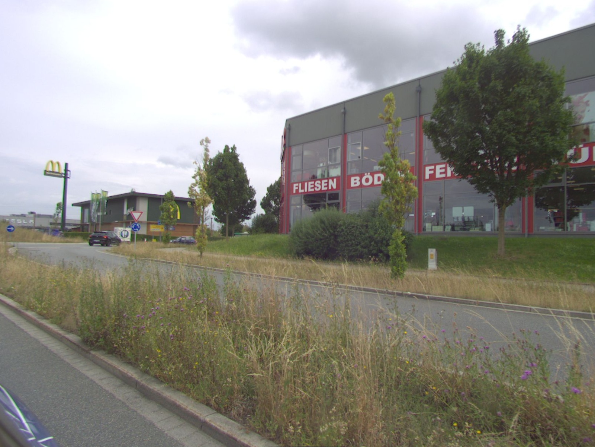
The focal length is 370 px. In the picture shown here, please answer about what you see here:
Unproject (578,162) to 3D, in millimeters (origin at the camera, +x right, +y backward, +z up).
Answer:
(14601, -18819, 3089)

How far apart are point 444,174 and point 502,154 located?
8.55 meters

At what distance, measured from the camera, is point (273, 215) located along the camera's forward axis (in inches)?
1938

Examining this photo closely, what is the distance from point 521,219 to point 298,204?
17.8 metres

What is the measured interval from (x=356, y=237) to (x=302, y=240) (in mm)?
3434

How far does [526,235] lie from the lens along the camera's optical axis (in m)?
20.3

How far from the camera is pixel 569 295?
7490 millimetres

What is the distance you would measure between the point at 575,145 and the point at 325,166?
18.9 metres

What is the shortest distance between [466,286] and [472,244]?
10.2 m

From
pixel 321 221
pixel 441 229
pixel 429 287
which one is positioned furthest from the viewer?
pixel 441 229

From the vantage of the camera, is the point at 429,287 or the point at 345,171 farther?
the point at 345,171

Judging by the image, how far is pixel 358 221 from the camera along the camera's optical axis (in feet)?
63.9

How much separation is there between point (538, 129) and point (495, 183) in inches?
96.7

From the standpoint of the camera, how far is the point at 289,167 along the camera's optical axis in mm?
34860

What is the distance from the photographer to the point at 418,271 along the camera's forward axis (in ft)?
39.5

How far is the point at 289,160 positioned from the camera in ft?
114

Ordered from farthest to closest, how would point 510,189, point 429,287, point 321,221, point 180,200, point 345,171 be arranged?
point 180,200
point 345,171
point 321,221
point 510,189
point 429,287

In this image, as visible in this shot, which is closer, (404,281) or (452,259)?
(404,281)

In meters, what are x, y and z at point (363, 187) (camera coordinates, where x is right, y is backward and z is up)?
(5.10, -28.62, 2.71)

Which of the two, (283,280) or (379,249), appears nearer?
(283,280)

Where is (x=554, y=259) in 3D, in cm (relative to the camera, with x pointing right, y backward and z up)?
(1052, -1487, -142)

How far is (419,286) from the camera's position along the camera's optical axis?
11115 mm

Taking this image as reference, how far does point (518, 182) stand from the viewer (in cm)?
1523
